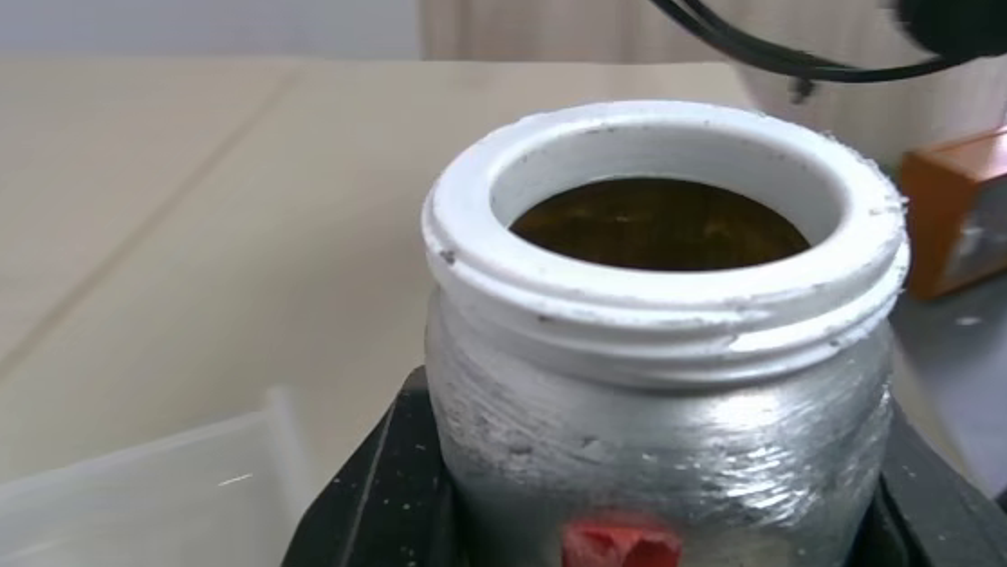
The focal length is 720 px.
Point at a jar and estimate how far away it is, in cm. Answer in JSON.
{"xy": [646, 324], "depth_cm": 5.1}
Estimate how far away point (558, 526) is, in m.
0.060
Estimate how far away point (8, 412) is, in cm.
28.1
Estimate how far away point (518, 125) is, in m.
0.071
